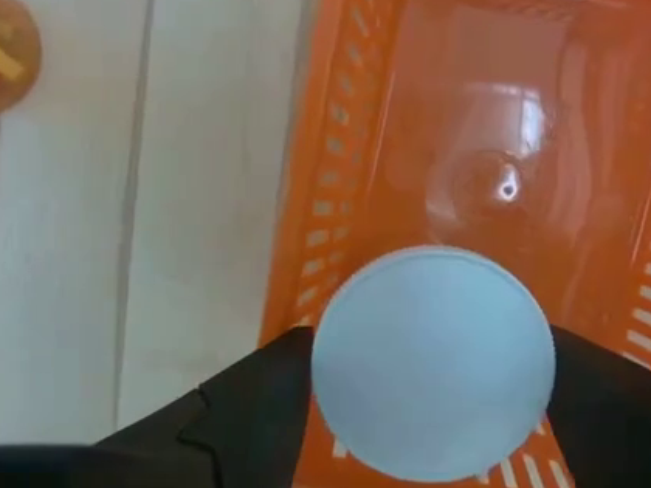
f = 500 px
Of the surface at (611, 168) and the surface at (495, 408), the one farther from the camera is the surface at (611, 168).
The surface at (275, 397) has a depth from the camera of eight centimetres.
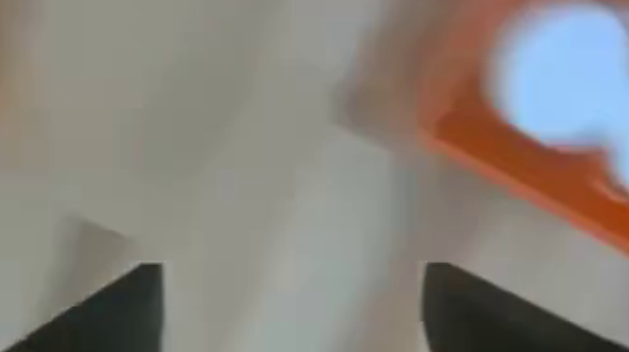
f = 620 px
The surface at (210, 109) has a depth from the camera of twenty-five centimetres.
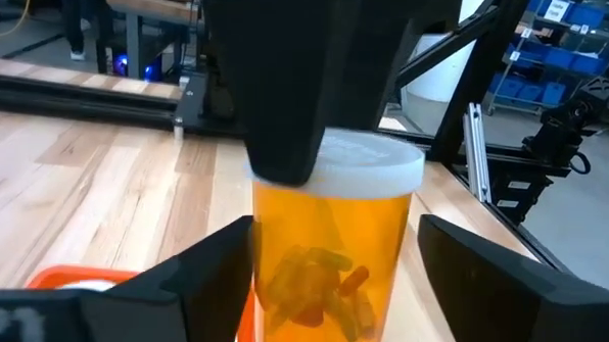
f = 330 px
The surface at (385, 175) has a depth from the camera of seven centimetres.
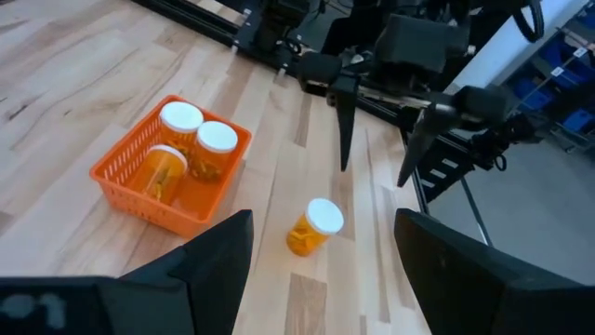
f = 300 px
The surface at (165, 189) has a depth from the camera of thirty-two centimetres.
